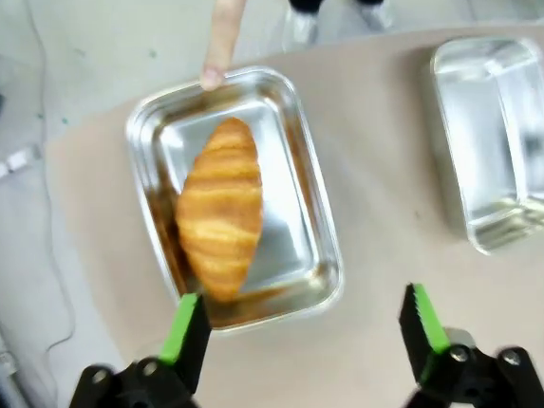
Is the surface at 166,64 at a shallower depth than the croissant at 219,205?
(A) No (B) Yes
(A) No

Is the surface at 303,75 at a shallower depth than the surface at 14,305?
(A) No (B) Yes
(B) Yes

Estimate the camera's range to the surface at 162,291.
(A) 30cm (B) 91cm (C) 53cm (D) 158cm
(A) 30cm

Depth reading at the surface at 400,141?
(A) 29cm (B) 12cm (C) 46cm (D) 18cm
(A) 29cm

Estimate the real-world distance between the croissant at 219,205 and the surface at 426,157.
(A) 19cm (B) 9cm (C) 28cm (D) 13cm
(A) 19cm

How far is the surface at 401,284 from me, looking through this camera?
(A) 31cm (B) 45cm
(A) 31cm

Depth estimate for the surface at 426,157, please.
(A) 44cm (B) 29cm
(B) 29cm

